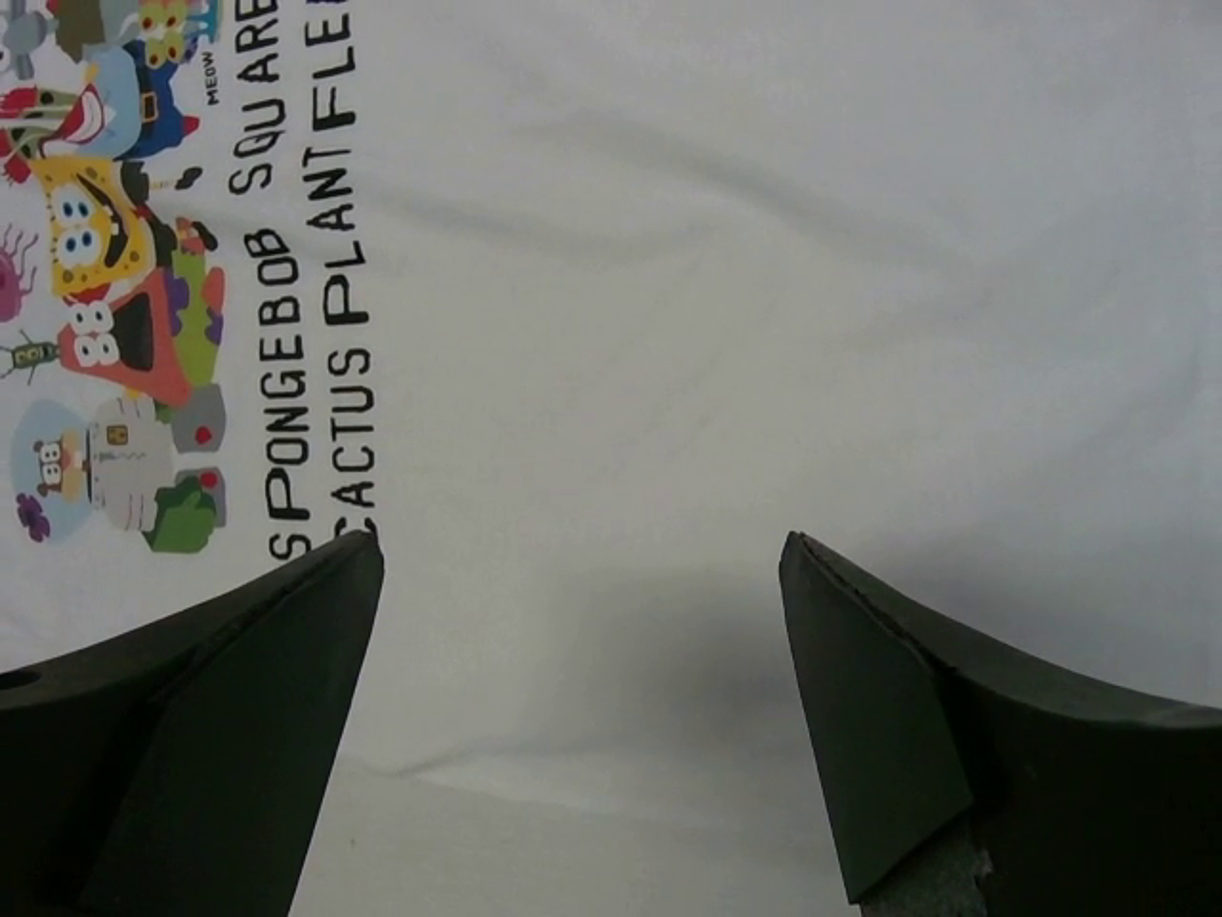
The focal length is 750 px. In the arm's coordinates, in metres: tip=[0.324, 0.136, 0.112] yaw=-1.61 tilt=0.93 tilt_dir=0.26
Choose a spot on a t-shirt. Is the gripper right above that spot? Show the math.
T-shirt: pixel (575, 297)
Going straight down, the gripper lands at: (706, 516)
Error right in the picture ≈ -0.045 m
Error up in the picture ≈ 0.072 m
Picture right, in the arm's axes = (cos(yaw), sin(yaw)) = (cos(-1.61), sin(-1.61)) = (-0.039, -0.999)
Picture up, in the arm's axes = (-sin(yaw), cos(yaw)) = (0.999, -0.039)
Move = error right × picture right + error up × picture up = -0.045 × (-0.039, -0.999) + 0.072 × (0.999, -0.039) = (0.074, 0.042) m
New position = tip + move = (0.324, 0.136) + (0.074, 0.042) = (0.398, 0.178) m
Distance to move = √(0.074² + 0.042²) = 0.085 m
Lined up (within 0.02 m)? 0.085 ≥ 0.02, so no
